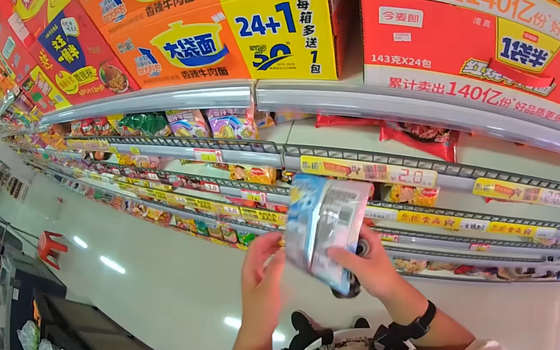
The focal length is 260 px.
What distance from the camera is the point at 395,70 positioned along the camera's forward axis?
1.000 feet

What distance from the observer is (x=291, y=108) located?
0.587 metres

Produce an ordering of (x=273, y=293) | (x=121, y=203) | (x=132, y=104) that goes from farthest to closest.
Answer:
(x=121, y=203) > (x=132, y=104) > (x=273, y=293)

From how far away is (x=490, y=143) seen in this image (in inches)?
15.57

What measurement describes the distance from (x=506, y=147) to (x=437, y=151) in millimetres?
155

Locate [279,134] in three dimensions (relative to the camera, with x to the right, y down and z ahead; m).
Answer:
(-0.003, -0.094, 0.607)

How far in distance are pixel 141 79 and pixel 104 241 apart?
2.423m

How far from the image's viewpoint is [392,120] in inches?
19.42

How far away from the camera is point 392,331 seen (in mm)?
376

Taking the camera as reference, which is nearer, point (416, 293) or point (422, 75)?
point (422, 75)

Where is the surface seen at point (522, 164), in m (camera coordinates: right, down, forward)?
(0.491, -0.029, 0.364)

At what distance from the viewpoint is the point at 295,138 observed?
0.584 meters

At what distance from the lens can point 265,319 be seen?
0.331 metres

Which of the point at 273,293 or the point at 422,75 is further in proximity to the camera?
the point at 273,293

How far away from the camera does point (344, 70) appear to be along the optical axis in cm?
37.6

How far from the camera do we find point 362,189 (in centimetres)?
33.9

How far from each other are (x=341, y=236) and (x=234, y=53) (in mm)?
317

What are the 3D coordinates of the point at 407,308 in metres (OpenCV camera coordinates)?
(0.195, 0.210, 0.335)

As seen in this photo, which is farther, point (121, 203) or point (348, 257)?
point (121, 203)

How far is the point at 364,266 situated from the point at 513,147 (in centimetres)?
39.5

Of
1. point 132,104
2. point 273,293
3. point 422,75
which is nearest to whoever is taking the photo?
point 422,75

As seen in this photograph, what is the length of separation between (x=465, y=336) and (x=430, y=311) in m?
0.089

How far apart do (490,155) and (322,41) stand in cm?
40.1
